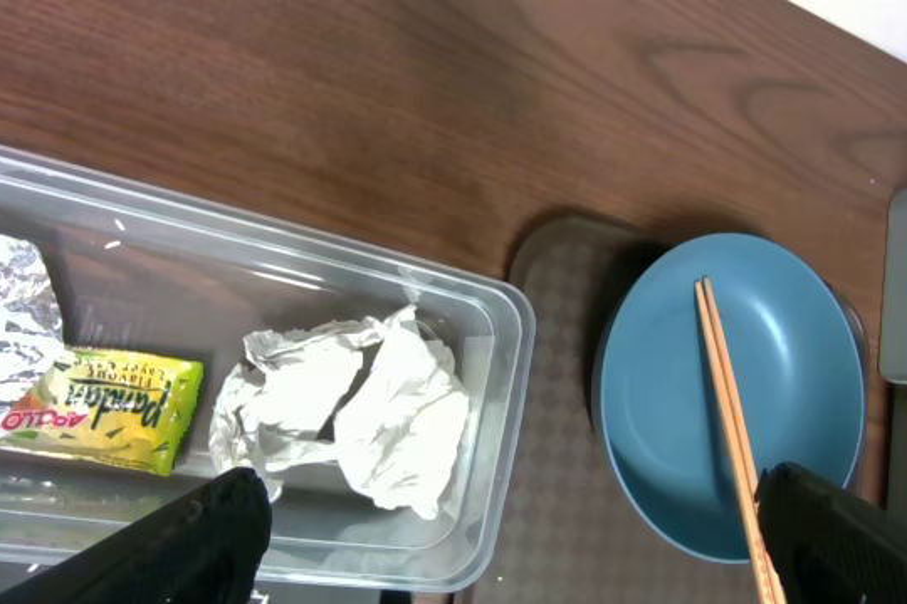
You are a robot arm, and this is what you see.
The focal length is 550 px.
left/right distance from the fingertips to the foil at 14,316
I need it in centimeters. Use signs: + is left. +22.8
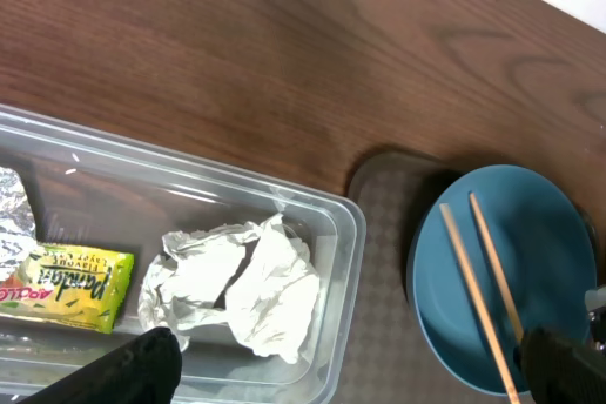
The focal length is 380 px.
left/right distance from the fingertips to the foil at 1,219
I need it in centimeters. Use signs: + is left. +22.8
